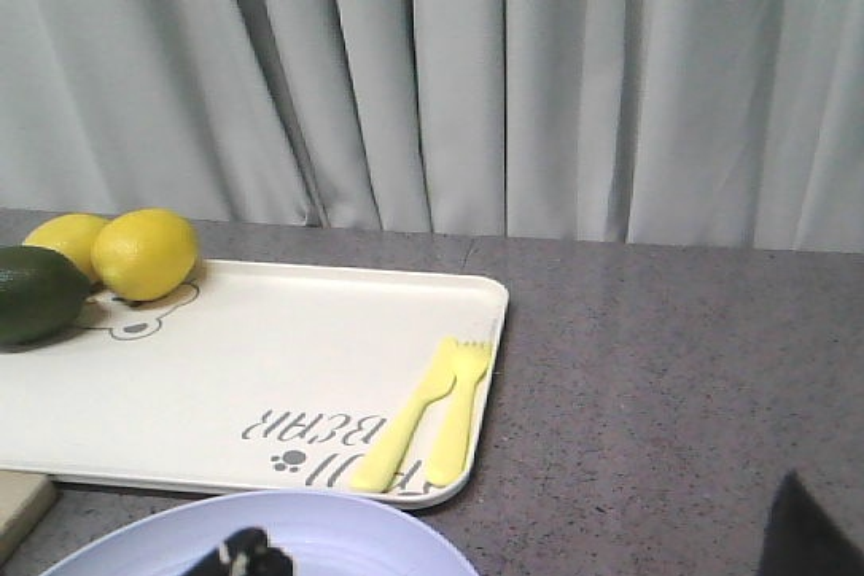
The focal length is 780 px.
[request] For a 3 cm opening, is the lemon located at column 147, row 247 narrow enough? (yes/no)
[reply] No
